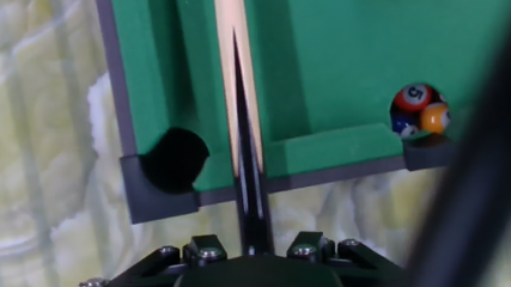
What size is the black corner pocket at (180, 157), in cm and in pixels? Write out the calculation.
True size ≈ 3.8 cm
Edges: (155, 184), (200, 138)
Size in the image = sqrt((200 - 155)^2 + (184 - 138)^2) = 64 px
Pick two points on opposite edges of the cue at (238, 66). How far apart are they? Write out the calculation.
True size ≈ 1.7 cm
Edges: (221, 69), (252, 65)
Size in the image = sqrt((252 - 221)^2 + (69 - 65)^2) = 31 px
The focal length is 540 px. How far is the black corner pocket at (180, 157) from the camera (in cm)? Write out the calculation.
Depth = focal length * true size / size in the image = 540 * 3.8 / 64 = 32.1 cm
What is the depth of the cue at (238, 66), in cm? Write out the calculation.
Depth = focal length * true size / size in the image = 540 * 1.7 / 31 = 29.6 cm
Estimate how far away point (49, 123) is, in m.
0.372
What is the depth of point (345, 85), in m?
0.314
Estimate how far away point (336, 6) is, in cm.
31.2
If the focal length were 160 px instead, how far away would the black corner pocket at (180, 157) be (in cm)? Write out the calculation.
Depth = focal length * true size / size in the image = 160 * 3.8 / 64 = 9.5 cm
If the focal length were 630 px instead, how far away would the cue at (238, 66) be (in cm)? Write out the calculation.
Depth = focal length * true size / size in the image = 630 * 1.7 / 31 = 34.5 cm
